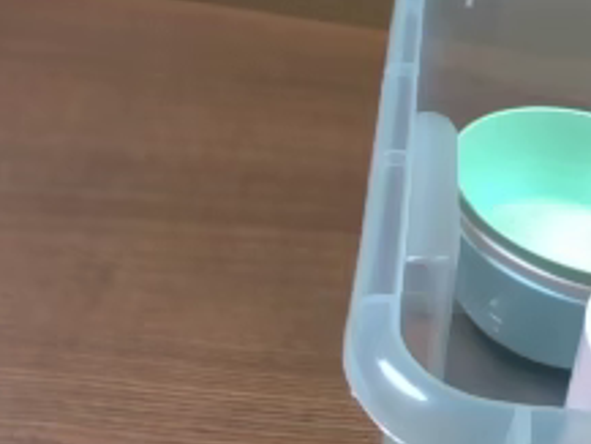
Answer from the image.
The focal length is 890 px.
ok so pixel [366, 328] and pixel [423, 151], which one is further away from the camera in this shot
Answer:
Pixel [423, 151] lies farther out.
